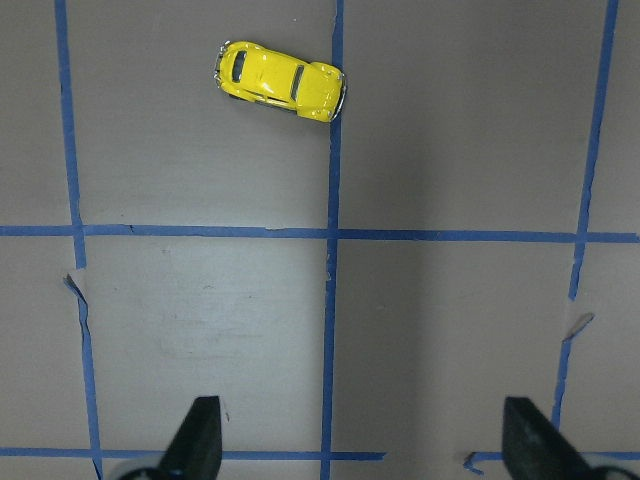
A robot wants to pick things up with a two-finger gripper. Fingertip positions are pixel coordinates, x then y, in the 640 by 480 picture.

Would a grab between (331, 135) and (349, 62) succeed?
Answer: No

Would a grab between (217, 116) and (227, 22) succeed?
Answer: No

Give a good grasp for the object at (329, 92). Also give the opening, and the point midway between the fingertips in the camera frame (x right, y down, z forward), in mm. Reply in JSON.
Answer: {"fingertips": [[271, 118], [290, 44]], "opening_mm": 65, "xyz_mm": [-39, -140, 411]}

